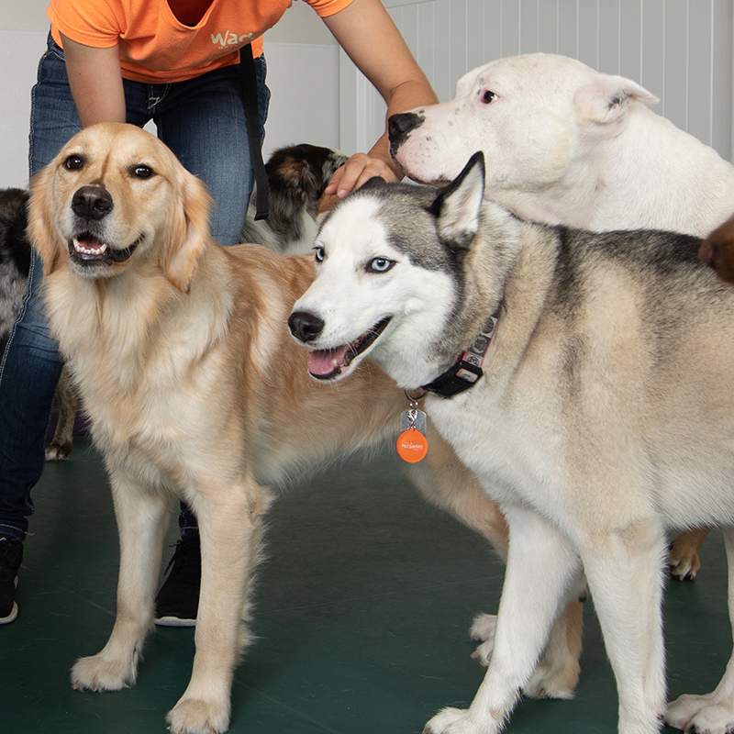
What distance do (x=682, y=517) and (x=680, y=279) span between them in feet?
1.51

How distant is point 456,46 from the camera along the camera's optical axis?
6.14 m

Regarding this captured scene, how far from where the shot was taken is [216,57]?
90.8 inches

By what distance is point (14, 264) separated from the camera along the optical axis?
12.4 ft

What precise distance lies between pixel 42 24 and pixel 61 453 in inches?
139

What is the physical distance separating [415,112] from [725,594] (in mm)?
1675

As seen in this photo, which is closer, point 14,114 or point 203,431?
point 203,431

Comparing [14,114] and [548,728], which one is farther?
[14,114]

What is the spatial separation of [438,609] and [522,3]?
4451 mm

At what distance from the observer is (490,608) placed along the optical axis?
2.52 meters

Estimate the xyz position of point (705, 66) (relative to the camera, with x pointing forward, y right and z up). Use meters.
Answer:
(4.83, 1.87, 1.66)

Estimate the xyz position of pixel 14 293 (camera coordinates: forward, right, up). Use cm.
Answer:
(377, -152, 32)

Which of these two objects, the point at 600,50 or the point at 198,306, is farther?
the point at 600,50

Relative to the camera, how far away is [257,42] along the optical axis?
8.97 ft

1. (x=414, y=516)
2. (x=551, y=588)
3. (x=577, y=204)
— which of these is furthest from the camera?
(x=414, y=516)

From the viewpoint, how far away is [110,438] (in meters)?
2.00

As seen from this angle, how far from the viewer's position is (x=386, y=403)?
2334mm

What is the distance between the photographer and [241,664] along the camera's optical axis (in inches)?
86.0

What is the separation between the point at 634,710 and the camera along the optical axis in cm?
163

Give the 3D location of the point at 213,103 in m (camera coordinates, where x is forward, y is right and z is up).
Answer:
(2.46, -0.43, 0.74)

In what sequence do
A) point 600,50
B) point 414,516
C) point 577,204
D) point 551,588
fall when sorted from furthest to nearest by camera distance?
point 600,50, point 414,516, point 577,204, point 551,588

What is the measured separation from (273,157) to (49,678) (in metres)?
2.52

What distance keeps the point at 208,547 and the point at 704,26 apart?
4.25 meters
